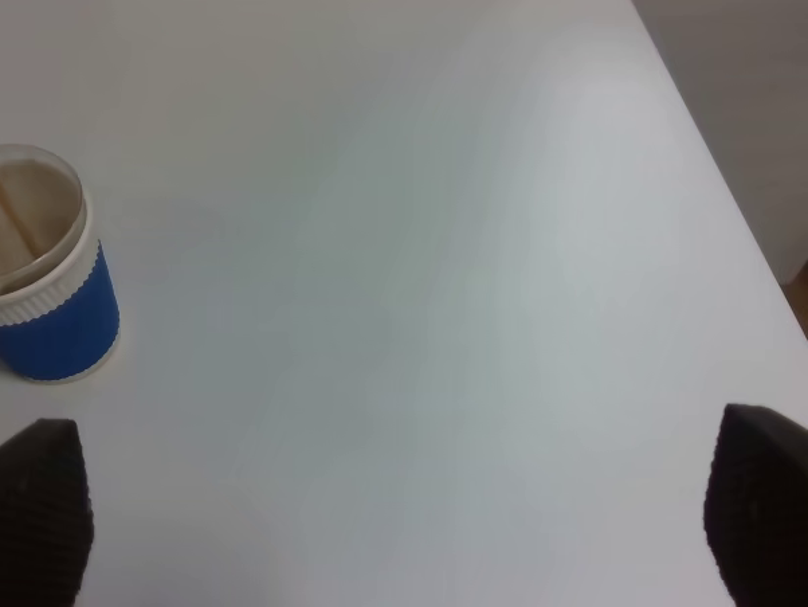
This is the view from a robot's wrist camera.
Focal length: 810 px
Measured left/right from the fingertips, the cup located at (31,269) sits 0.140 m left.
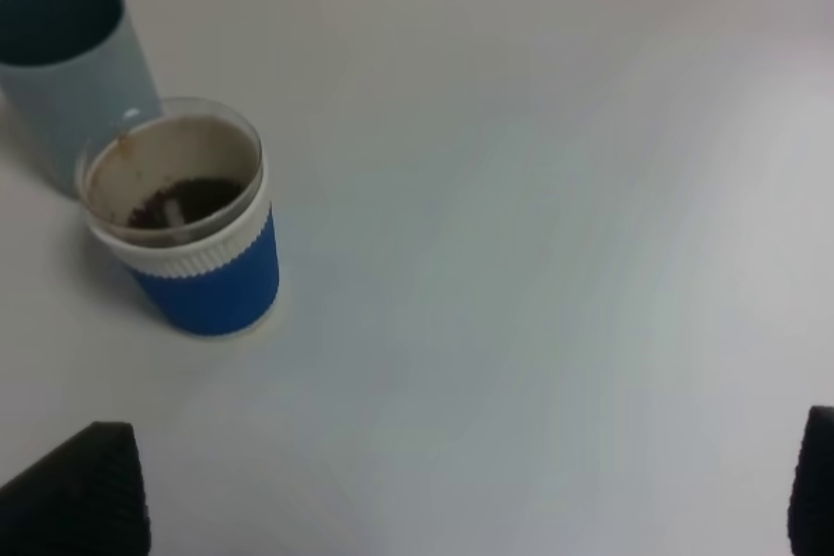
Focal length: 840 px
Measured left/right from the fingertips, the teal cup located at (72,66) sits 0.171 m left.
